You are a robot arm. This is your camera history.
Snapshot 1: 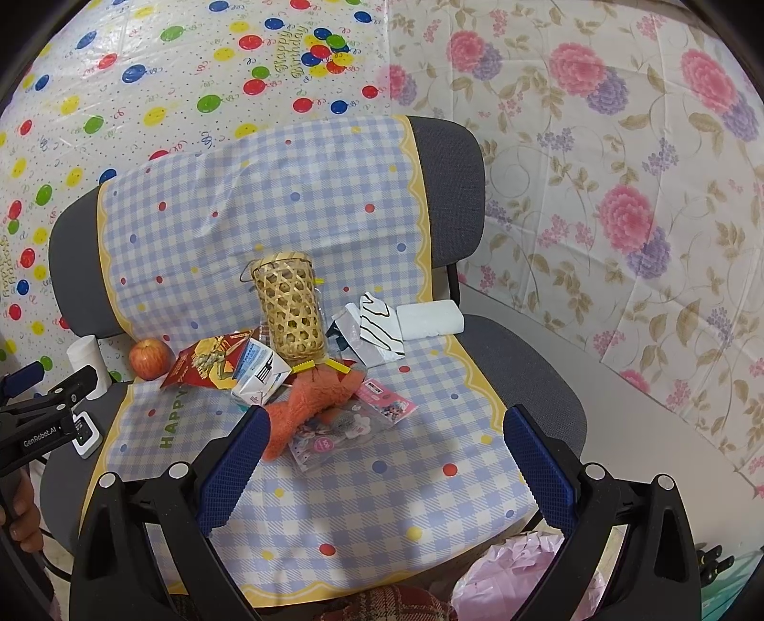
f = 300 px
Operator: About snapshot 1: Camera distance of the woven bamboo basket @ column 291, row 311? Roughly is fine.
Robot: I'd estimate 365 mm.
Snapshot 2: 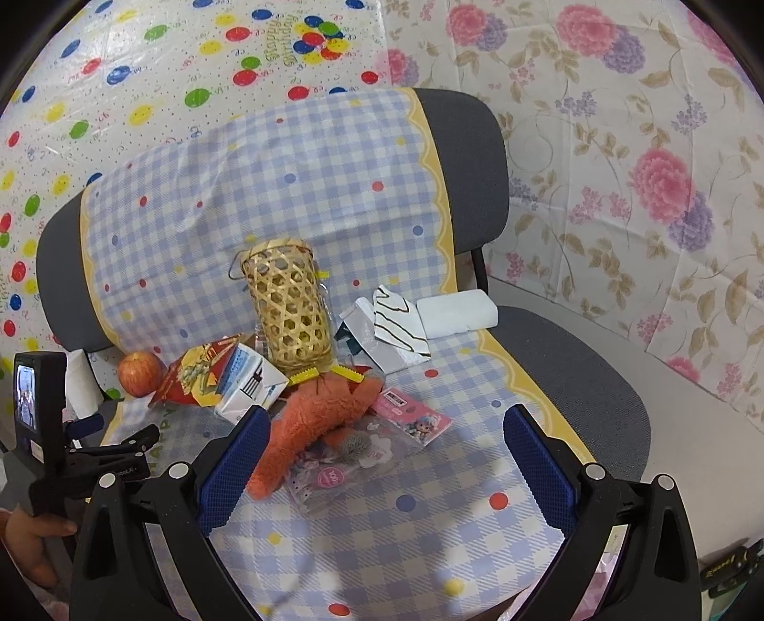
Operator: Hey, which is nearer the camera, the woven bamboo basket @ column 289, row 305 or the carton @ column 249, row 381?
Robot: Going with the carton.
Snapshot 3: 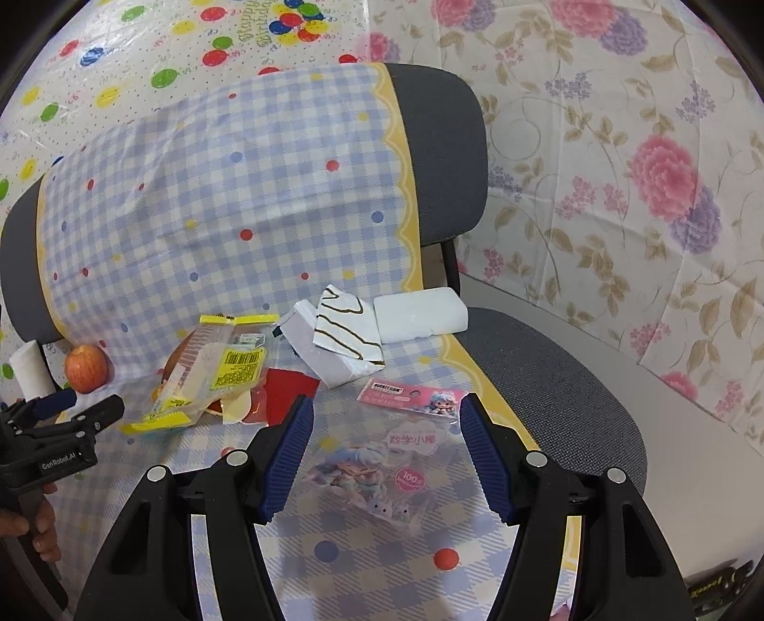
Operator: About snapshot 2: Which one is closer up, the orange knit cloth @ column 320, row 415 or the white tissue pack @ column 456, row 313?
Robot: The orange knit cloth sits closer.
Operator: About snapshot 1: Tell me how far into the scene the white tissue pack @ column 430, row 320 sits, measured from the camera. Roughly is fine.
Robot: Approximately 467 mm.
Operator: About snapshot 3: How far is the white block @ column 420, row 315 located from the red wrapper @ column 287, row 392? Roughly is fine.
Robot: It's about 168 mm.
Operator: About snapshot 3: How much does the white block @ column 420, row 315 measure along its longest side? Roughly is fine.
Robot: Roughly 103 mm.
